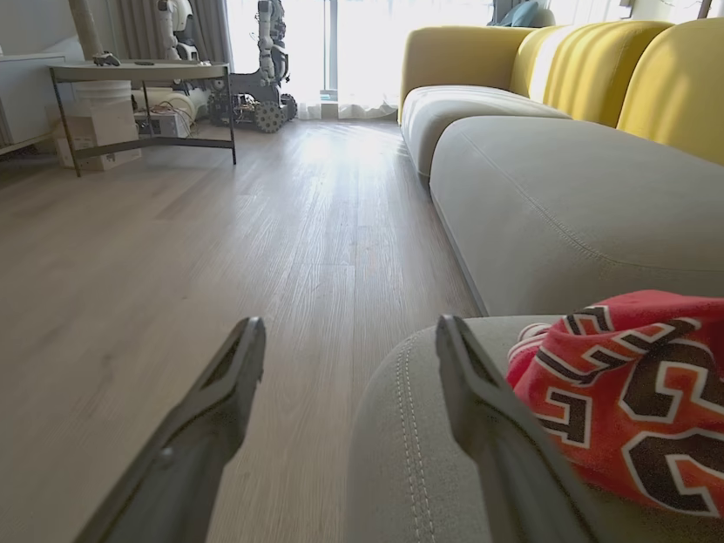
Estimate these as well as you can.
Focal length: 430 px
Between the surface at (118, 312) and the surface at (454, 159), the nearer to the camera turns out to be the surface at (118, 312).
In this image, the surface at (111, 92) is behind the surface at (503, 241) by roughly 49.6 inches.
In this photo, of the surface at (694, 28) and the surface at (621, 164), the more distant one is the surface at (694, 28).
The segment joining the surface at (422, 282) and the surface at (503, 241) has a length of 15.9 inches.
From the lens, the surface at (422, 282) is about 46.4 inches away.
